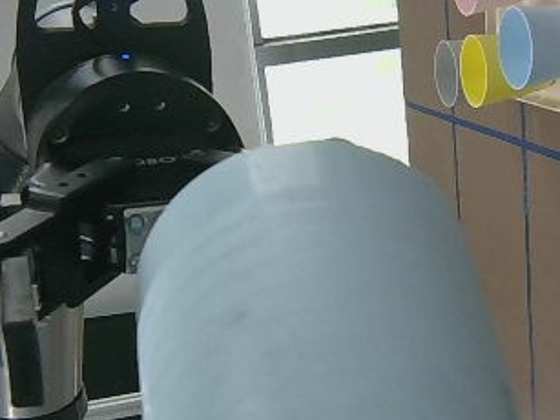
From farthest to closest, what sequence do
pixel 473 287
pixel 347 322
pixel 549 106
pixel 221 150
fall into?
pixel 549 106, pixel 221 150, pixel 473 287, pixel 347 322

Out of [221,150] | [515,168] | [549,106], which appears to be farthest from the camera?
[515,168]

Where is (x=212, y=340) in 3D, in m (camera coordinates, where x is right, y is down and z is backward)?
(-0.010, 0.019, -0.124)

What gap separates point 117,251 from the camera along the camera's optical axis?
0.787 feet

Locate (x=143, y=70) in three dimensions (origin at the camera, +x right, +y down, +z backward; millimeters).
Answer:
(-45, -46, -279)

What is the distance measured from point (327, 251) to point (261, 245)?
0.035 feet

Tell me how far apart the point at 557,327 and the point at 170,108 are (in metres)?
0.83

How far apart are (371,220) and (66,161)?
15.2cm

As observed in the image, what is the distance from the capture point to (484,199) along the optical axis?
1.18 m

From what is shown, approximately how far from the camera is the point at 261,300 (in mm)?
125

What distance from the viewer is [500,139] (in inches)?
42.84

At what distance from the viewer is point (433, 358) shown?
0.12 m

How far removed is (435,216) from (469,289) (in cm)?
1.5

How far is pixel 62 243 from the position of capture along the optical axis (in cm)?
23.1

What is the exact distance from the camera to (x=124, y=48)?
0.30 m

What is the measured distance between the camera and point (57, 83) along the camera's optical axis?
0.30 meters

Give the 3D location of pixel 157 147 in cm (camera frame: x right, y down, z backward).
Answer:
(-4.0, -2.1, -28.1)

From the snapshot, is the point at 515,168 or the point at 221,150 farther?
the point at 515,168

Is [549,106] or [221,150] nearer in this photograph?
[221,150]

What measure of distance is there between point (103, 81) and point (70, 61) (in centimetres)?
3.0

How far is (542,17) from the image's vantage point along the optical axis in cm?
77.1
